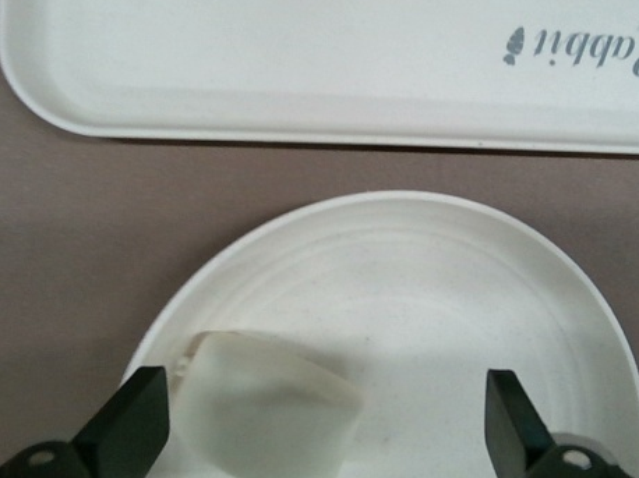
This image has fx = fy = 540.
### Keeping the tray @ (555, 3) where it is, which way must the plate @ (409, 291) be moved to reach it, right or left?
right

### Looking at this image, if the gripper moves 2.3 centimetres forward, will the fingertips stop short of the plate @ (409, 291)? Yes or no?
yes

